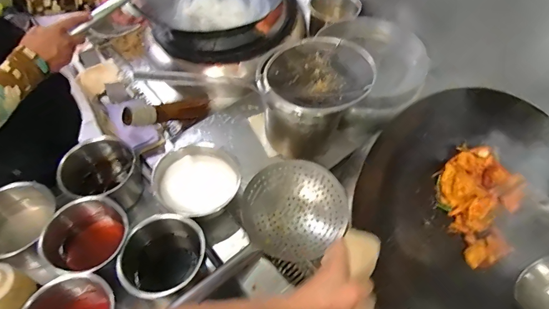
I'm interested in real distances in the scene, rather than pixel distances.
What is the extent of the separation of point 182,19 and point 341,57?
1.793 feet

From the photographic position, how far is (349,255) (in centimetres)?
48.7

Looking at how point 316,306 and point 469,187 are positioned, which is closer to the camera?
point 316,306

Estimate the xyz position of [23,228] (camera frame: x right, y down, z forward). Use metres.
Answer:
(-0.564, 0.166, 0.798)

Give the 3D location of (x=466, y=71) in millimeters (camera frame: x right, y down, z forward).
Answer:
(424, -184, 773)

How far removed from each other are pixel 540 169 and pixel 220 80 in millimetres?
807

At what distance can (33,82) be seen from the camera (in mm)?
678

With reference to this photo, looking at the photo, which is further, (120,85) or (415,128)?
(120,85)

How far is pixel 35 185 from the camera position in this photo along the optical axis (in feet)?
2.361

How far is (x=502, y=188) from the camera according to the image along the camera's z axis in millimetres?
644

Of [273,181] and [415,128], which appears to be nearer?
[415,128]

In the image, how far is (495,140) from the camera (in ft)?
2.131

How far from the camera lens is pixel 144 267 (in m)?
0.795

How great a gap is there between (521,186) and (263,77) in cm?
54.7

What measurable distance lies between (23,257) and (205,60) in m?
0.656

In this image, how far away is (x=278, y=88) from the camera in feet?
2.640

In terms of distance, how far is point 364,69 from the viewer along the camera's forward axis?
2.531 feet

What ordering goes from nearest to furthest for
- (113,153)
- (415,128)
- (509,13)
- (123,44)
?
(415,128) → (509,13) → (113,153) → (123,44)

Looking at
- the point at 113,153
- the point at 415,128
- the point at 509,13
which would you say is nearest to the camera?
the point at 415,128

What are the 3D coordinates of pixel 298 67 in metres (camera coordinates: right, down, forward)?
(0.057, -0.203, 0.824)

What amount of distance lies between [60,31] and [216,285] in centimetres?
58.1

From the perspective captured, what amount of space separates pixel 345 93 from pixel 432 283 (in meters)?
0.415

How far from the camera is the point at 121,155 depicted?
2.739ft
